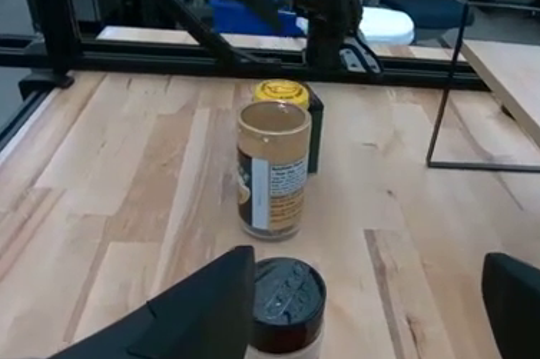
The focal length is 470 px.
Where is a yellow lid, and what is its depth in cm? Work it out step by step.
Location: (287, 92)
Edge pixels: (254, 87), (308, 96)
Apparent size = √((308 - 254)² + (96 - 87)²) = 55 px
Physical size ≈ 4.8 cm
Distance = focal length · physical size / apparent size = 470 · 4.8 / 55 = 41.0 cm
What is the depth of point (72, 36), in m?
0.623
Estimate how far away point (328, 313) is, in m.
0.356
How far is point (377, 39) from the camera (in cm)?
165.5
